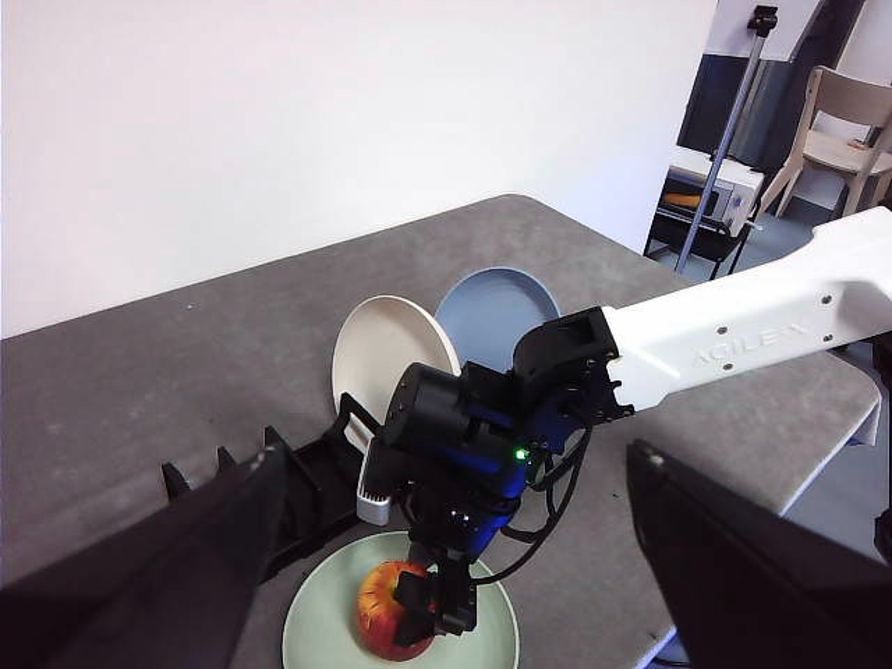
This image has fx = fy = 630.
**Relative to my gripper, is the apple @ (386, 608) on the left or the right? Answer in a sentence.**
To line up with the apple @ (386, 608), the gripper must shift left.

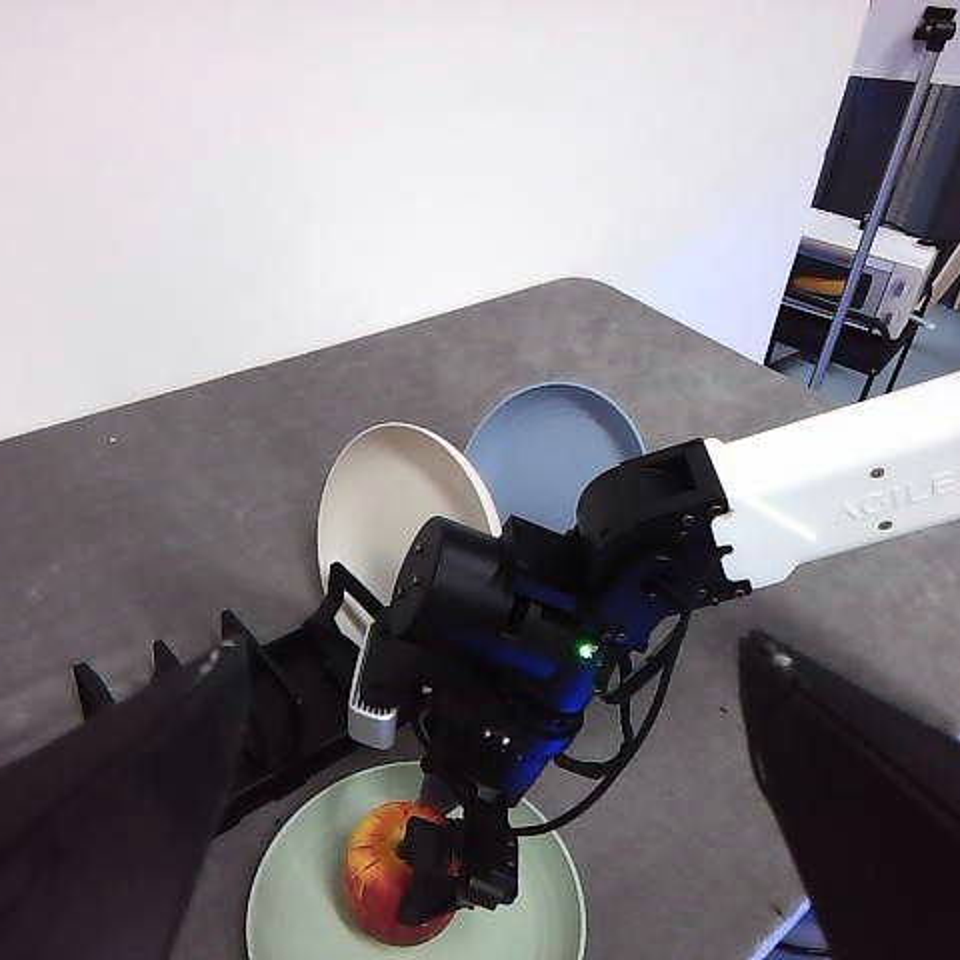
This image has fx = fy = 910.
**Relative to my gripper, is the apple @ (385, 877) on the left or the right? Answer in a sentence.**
To line up with the apple @ (385, 877), the gripper must shift left.

